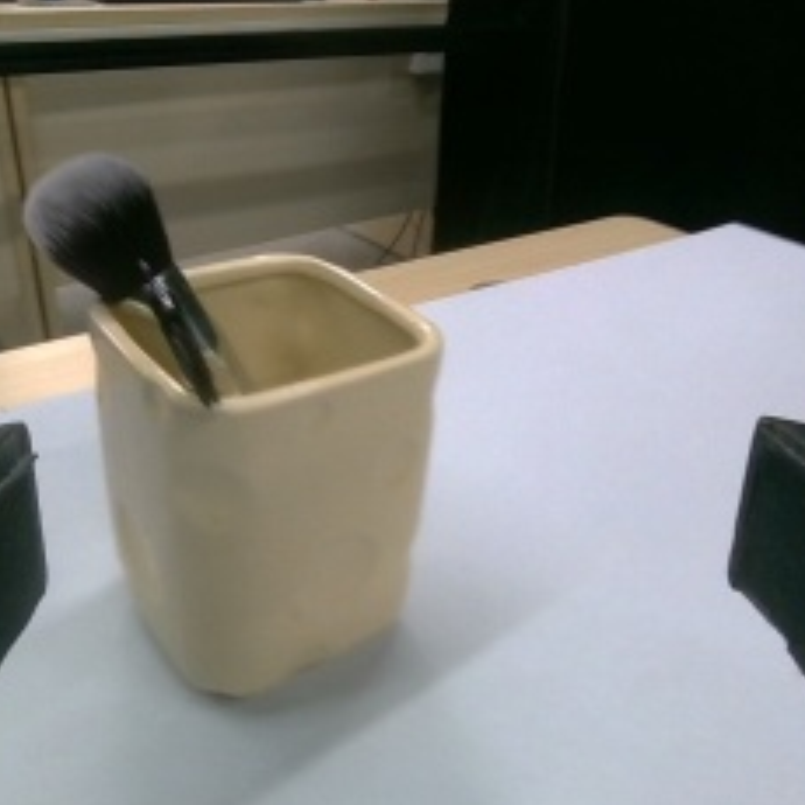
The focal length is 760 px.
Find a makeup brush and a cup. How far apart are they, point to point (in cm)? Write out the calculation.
Makeup brush: pixel (92, 218), depth ≈ 19.4 cm
Cup: pixel (264, 484), depth ≈ 18.5 cm
Gap in the image plane ≈ 8.1 cm
Depth gap = 19.4 - 18.5 = 0.9 cm
Distance = √(gap in the image plane² + depth gap²) = √(8.1² + 0.9²) = 8.1 cm
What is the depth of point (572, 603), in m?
0.272
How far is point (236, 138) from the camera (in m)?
1.576
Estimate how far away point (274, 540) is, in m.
0.196
